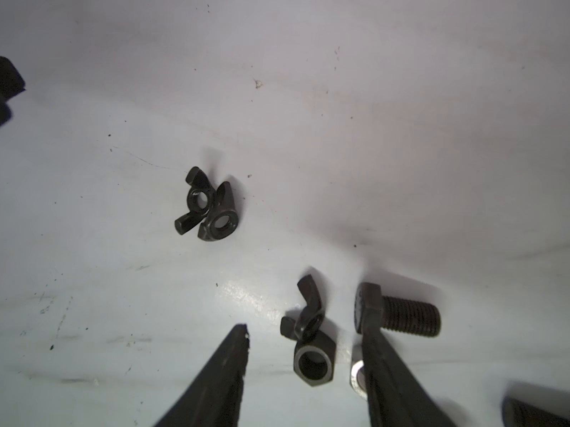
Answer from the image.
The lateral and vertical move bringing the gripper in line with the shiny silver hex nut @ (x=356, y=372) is 2.9 centimetres right and 5.0 centimetres down.
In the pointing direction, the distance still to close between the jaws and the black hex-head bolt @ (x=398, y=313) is 2.3 centimetres.
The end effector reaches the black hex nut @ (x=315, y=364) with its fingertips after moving 0.6 centimetres right, 5.6 centimetres down and 2.7 centimetres forward.
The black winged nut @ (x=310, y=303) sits 4.1 centimetres from the gripper's fingertips.
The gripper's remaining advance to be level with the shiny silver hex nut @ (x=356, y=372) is 1.9 centimetres.
